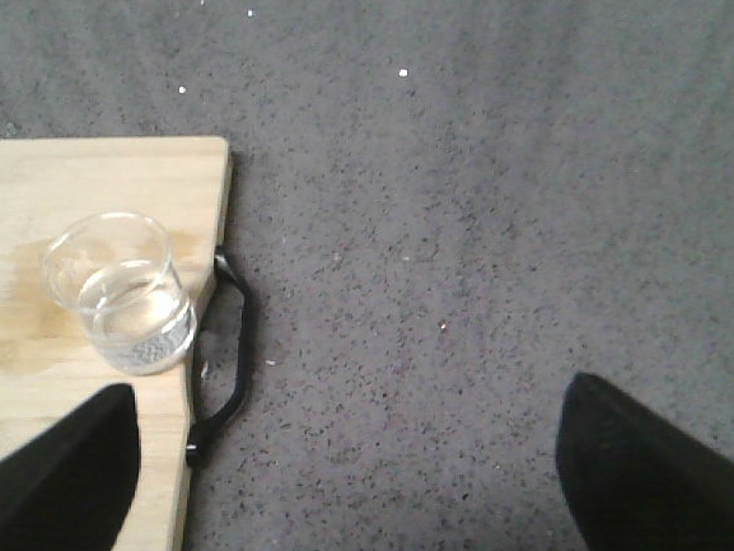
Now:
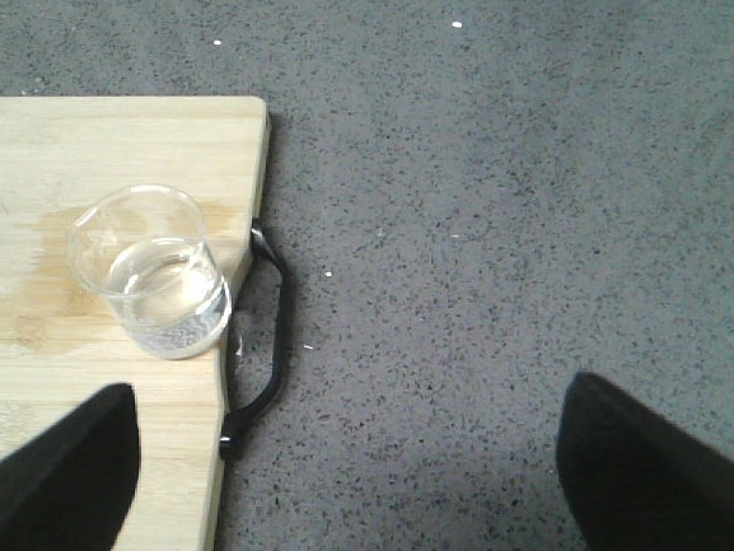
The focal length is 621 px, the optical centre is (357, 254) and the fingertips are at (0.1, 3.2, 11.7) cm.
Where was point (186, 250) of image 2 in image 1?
[152, 273]
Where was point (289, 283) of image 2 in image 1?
[251, 304]
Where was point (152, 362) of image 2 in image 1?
[120, 378]
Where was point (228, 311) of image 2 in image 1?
[193, 329]
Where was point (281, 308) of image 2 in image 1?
[244, 327]
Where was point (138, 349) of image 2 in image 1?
[107, 366]
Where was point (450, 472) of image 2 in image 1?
[405, 471]
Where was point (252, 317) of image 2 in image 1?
[216, 336]
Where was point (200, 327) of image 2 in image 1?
[167, 344]
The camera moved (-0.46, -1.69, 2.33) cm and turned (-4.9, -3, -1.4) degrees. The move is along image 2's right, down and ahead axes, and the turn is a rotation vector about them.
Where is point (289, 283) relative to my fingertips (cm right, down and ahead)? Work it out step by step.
In image 1: (251, 304)
Lens distortion: small
Corrected for the turn = (251, 304) rotated by (4.9, 3, 1.4) degrees = (284, 248)
Parallax in y = 248 - 283 = -35 px
Pixels from centre = 248 - 254 = -6 px
Depth = (focal length * move down - pixels from centre * move ahead) / parallax = (621 * (-1.69) - (-6) * 2.33) / (-35) = (-1049.49 - (-13.98)) / (-35) = -1035.51 / (-35) = 29.6 cm
Right of the camera = (x - centre x) * depth / focal length = (289 - 357) * 29.6 / 621 = -3.2 cm
Down from the camera = (y - centre y) * depth / focal length = (283 - 254) * 29.6 / 621 = 1.4 cm
Offset = (right, down, depth) - fingertips = (-3.2, 1.4, 29.6) - (0.1, 3.2, 11.7) = (-3.3, -1.8, 17.9) cm
Is that point where the fingertips would close? no
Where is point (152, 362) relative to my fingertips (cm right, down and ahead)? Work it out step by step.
In image 1: (120, 378)
Lens distortion: small
Corrected for the turn = (120, 378) rotated by (4.9, 3, 1.4) degrees = (157, 317)
Parallax in y = 317 - 362 = -45 px
Pixels from centre = 317 - 254 = 63 px
Depth = (focal length * move down - pixels from centre * move ahead) / parallax = (621 * (-1.69) - 63 * 2.33) / (-45) = (-1049.49 - 146.79) / (-45) = -1196.28 / (-45) = 26.6 cm
Right of the camera = (x - centre x) * depth / focal length = (152 - 357) * 26.6 / 621 = -8.8 cm
Down from the camera = (y - centre y) * depth / focal length = (362 - 254) * 26.6 / 621 = 4.6 cm
Offset = (right, down, depth) - fingertips = (-8.8, 4.6, 26.6) - (0.1, 3.2, 11.7) = (-8.9, 1.4, 14.9) cm
Is that point where the fingertips would close? no
